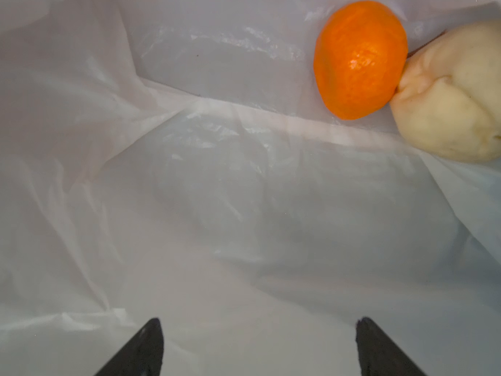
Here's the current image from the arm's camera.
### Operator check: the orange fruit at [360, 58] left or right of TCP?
right

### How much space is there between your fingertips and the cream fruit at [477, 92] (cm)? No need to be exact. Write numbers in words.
fifteen centimetres

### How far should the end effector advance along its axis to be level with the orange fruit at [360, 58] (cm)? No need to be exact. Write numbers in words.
ten centimetres

